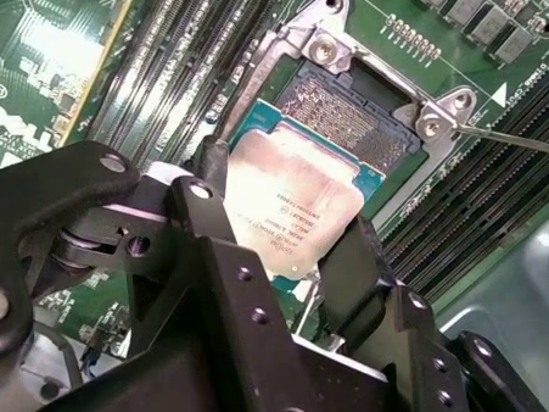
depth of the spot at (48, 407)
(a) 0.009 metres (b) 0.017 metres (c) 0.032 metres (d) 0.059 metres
(d)
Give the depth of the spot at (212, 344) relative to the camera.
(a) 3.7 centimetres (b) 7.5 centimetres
(b)
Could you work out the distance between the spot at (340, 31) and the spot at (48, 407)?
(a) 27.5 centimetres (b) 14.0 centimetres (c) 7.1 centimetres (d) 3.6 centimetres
(b)
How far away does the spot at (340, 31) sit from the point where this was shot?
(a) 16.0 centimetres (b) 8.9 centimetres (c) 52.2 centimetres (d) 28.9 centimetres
(a)
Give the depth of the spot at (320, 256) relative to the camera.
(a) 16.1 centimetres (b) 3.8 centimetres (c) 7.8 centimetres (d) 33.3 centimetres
(a)
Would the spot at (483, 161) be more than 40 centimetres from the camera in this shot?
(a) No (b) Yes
(a)
